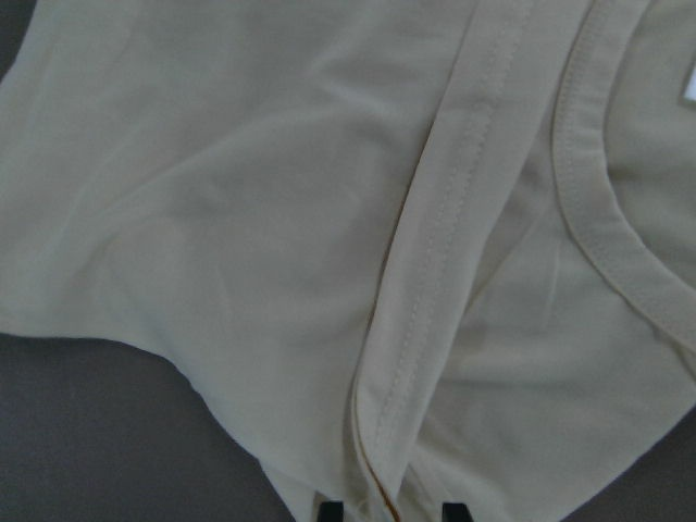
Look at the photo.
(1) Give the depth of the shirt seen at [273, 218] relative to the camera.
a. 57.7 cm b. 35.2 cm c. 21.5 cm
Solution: c.
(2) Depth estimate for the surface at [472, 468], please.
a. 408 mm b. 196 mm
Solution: b.
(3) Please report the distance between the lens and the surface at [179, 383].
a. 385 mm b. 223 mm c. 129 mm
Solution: b.
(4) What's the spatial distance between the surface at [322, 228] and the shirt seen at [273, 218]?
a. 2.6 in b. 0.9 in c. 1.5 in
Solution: b.
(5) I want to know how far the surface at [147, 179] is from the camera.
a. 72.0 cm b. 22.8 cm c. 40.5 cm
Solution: b.
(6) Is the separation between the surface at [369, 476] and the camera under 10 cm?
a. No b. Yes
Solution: a.
